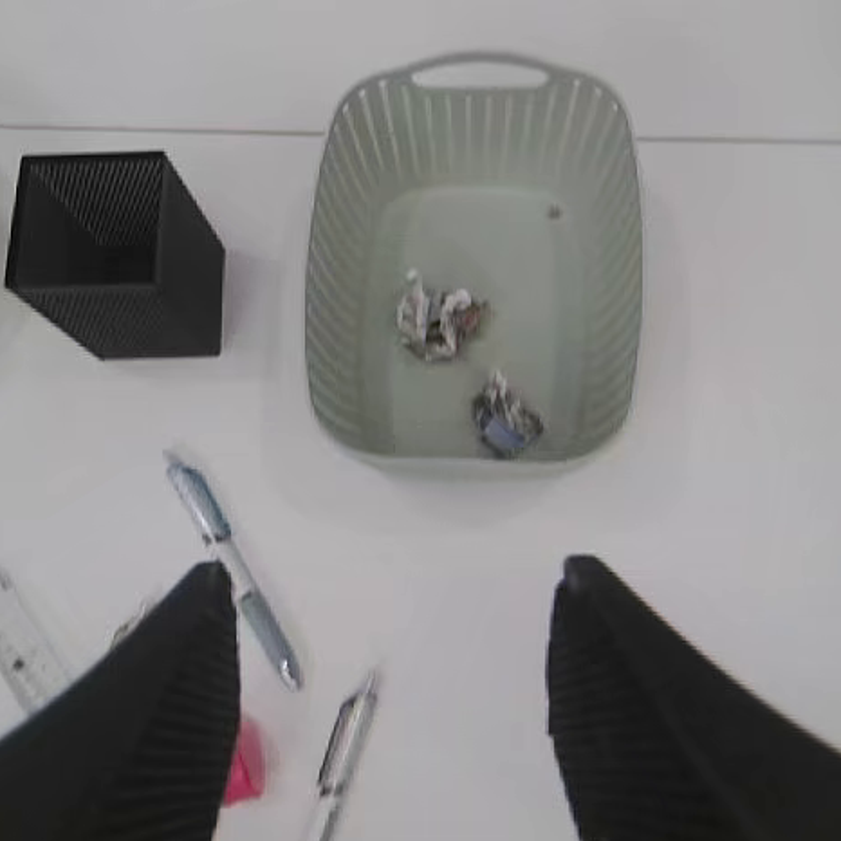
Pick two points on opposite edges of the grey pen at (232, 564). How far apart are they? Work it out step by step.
Actual span ~ 14.2 cm
Endpoints: (175, 457), (298, 688)
Span in the image = sqrt((298 - 175)**2 + (688 - 457)**2) = 262 px
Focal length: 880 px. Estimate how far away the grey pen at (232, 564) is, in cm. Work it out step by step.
Depth = focal length * actual span / span in the image = 880 * 14.2 / 262 = 47.7 cm
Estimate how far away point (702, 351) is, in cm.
48.7
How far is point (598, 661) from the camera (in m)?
0.097
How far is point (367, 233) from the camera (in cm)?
51.0
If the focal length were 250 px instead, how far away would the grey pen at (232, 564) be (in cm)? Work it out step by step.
Depth = focal length * actual span / span in the image = 250 * 14.2 / 262 = 13.5 cm
